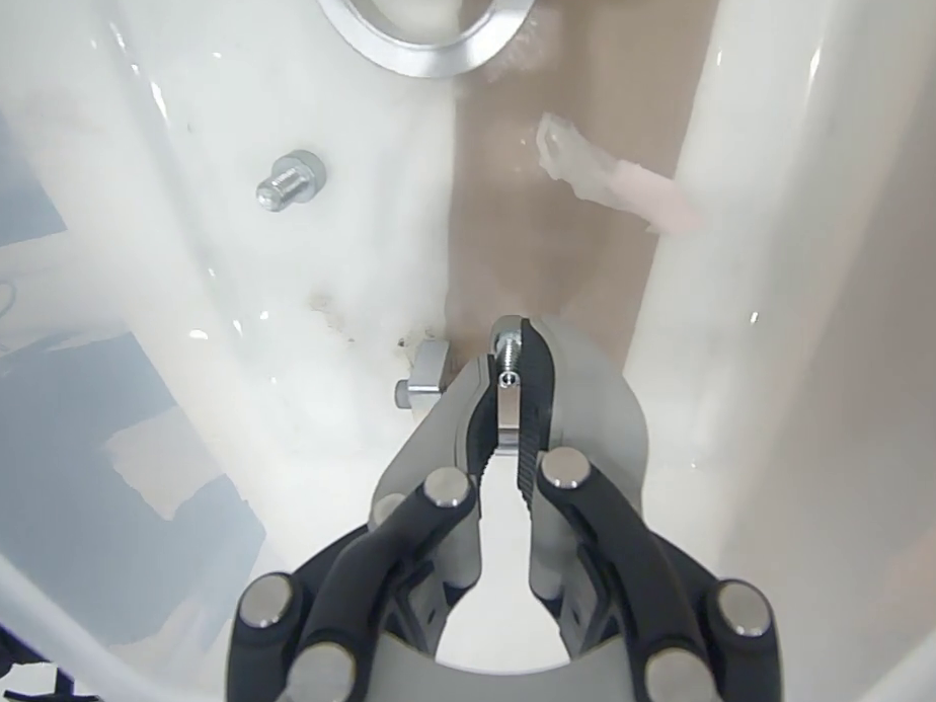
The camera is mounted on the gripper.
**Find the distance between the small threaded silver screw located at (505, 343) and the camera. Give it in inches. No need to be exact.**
Roughly 5 inches.

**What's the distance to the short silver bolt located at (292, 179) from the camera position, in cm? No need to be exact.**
Depth: 12 centimeters.

